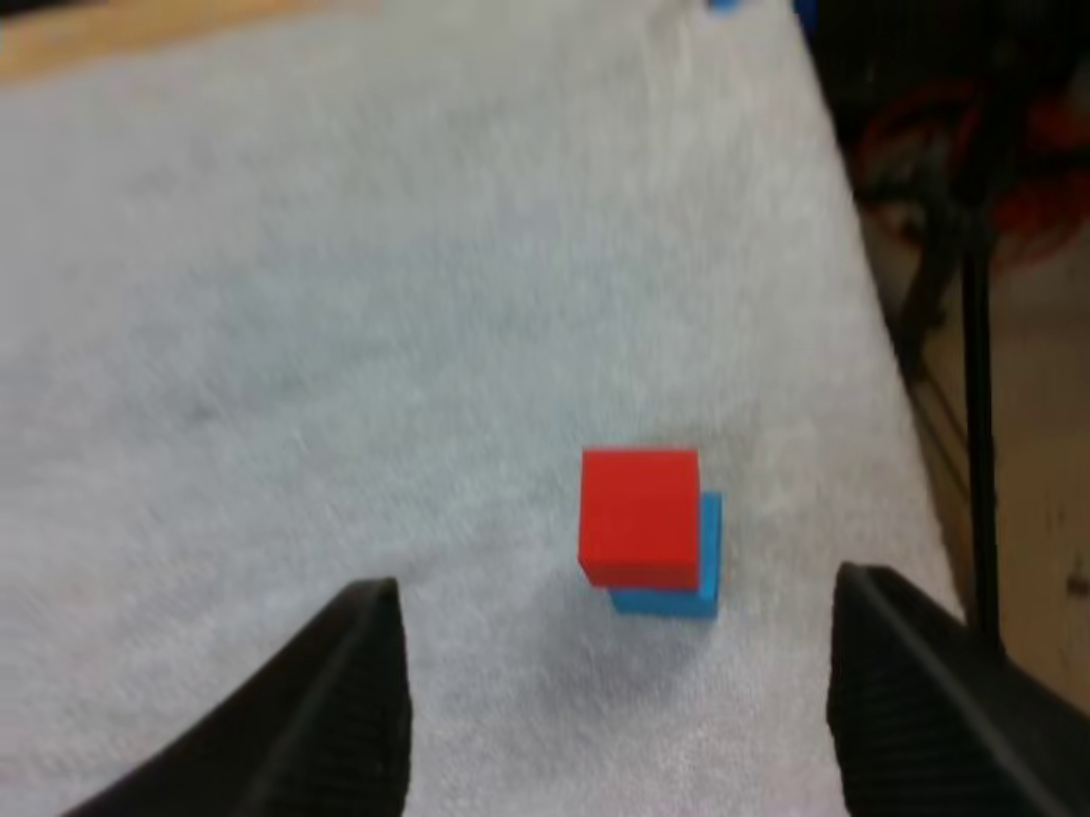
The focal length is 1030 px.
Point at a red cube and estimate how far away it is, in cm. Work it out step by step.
Position in the image: (641, 494)
Edge pixels: (638, 585), (640, 449)
Size in the image = √((640 - 638)² + (585 - 449)²) = 136 px
True size ≈ 4.7 cm
Depth = focal length × true size / size in the image = 1030 × 4.7 / 136 = 35.6 cm
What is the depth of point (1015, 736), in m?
0.084
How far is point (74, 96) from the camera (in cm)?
51.4
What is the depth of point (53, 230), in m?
0.491
